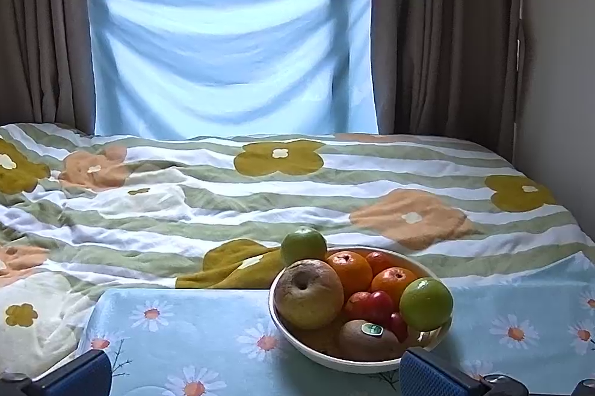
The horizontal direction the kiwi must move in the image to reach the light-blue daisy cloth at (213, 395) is left.
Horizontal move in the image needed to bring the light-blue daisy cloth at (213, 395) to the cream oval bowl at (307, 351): right.
